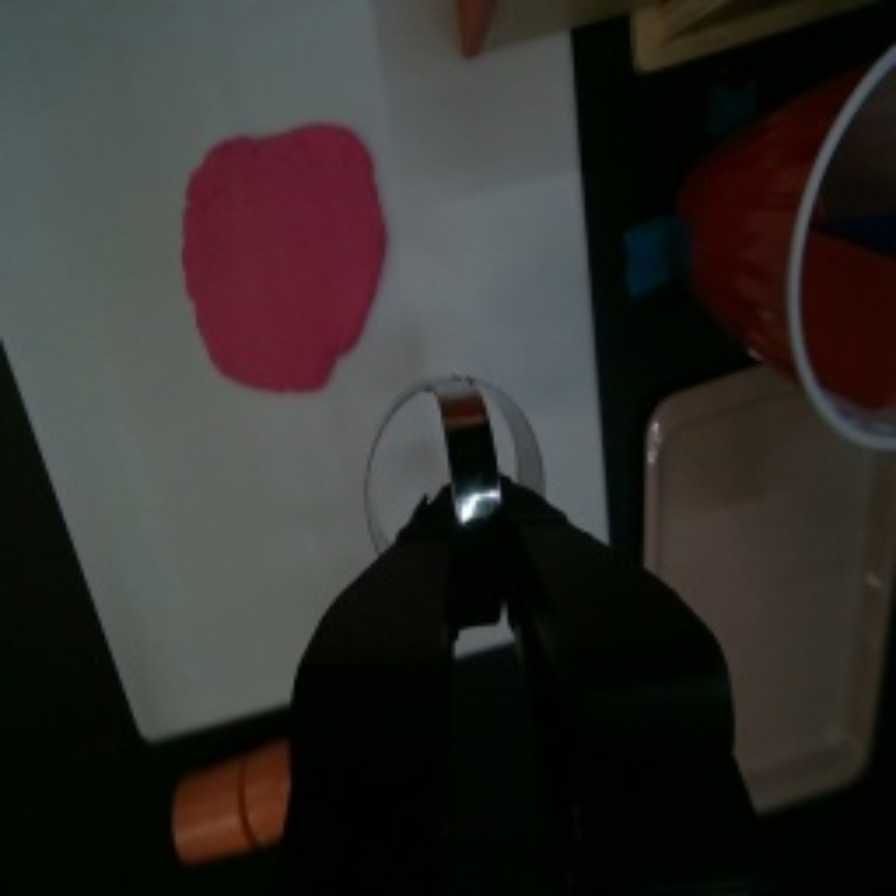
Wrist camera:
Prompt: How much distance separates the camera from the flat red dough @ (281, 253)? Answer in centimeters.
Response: About 25.5 centimeters.

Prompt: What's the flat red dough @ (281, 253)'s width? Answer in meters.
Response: About 0.092 meters.

